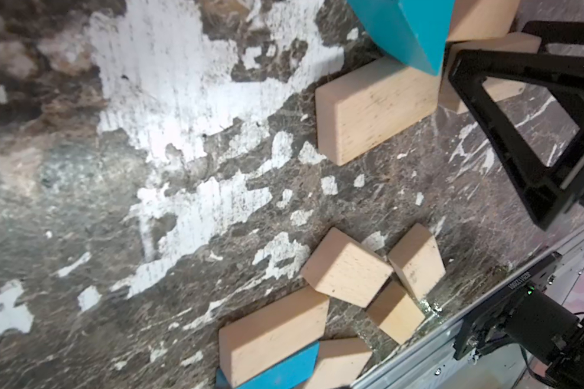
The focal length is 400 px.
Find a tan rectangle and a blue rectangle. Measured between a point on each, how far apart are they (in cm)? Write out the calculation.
Tan rectangle: at (282, 327), depth ≈ 19.9 cm
Blue rectangle: at (267, 386), depth ≈ 21.9 cm
Difference across the image ≈ 3.8 cm
Depth difference = 21.9 - 19.9 = 2.0 cm
Straight-line distance = sqrt(difference across the image^2 + depth difference^2) = sqrt(3.8^2 + 2.0^2) = 4.3 cm
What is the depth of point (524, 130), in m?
0.290
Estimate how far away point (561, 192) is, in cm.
15.2
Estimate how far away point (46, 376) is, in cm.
14.9
